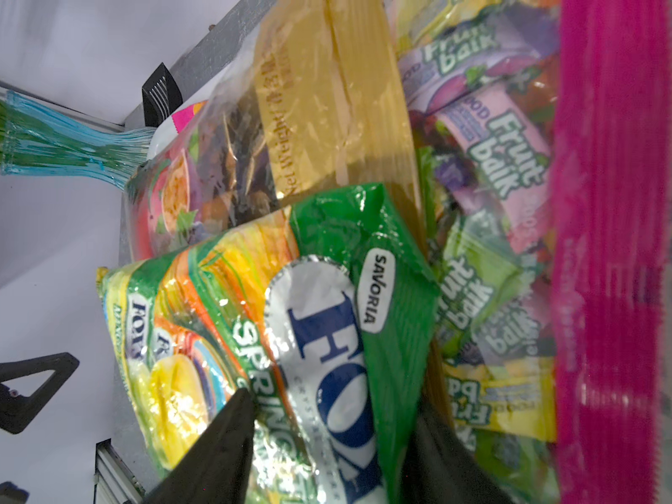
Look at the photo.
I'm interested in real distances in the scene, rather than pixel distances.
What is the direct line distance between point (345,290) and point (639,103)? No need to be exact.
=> Around 8 centimetres
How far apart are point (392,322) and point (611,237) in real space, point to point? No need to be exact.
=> Around 6 centimetres
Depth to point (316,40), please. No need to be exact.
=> Around 9 centimetres
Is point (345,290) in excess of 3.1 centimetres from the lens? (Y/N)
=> Y
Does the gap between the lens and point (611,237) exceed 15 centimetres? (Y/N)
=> N
